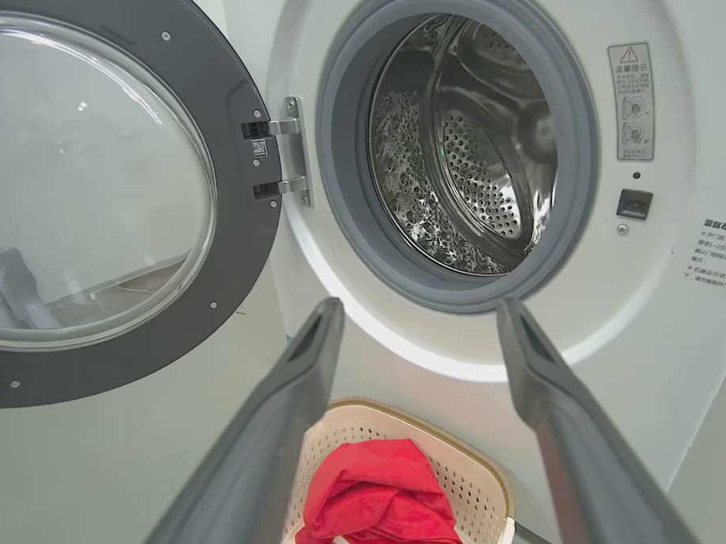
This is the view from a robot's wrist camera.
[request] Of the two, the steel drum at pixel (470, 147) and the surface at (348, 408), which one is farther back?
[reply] The steel drum at pixel (470, 147).
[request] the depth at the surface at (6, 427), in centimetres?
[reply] Around 70.0 centimetres.
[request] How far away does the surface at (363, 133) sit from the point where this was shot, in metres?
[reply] Around 0.495 metres.
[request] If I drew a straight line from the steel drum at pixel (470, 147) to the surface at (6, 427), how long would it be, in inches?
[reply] Around 37.7 inches.
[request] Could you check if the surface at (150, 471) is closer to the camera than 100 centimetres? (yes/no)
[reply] Yes.
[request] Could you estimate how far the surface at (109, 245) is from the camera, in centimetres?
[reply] Around 38.8 centimetres.
